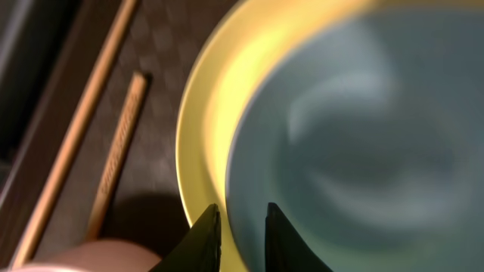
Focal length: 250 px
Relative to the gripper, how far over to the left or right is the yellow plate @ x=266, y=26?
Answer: Close to 0.5in to the right.
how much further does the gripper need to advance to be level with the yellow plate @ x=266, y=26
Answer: Around 2.3in forward.
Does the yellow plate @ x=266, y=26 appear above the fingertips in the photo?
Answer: Yes.
